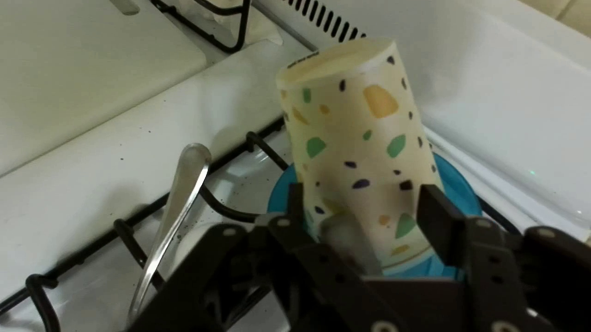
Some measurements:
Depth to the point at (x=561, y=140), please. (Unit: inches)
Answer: The camera is 9.6 in from the point at (x=561, y=140).
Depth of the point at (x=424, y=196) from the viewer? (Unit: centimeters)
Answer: The camera is 15.6 cm from the point at (x=424, y=196).
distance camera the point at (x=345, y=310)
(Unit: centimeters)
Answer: Around 7.4 cm.
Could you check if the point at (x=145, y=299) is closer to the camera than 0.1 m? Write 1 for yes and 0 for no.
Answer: 0
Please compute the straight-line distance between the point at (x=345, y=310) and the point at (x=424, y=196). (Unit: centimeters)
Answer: Best guess: 9.6 cm.
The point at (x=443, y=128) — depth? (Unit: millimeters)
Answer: 301 mm or so.
